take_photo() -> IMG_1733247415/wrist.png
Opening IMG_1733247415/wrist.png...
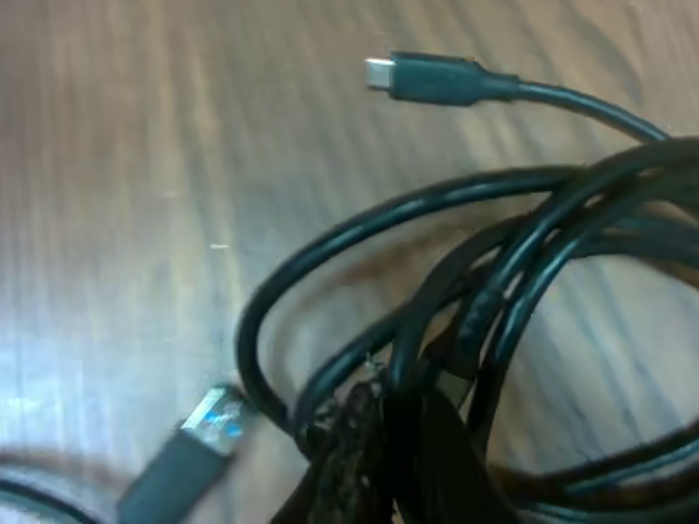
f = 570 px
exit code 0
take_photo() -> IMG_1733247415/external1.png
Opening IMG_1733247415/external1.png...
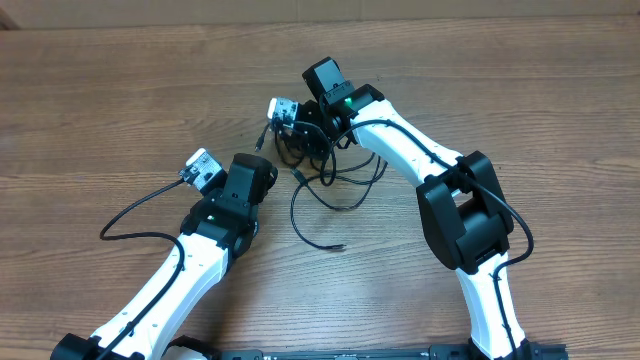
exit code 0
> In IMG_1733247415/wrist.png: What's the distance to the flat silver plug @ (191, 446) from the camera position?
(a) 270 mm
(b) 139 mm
(b) 139 mm
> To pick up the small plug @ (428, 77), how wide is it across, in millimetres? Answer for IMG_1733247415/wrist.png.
13 mm
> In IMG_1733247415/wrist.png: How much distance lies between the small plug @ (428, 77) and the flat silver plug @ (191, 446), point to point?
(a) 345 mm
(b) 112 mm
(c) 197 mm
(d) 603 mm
(b) 112 mm
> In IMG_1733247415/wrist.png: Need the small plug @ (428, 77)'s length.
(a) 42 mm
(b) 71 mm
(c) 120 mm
(a) 42 mm
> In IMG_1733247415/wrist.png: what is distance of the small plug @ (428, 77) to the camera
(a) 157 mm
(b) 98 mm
(a) 157 mm
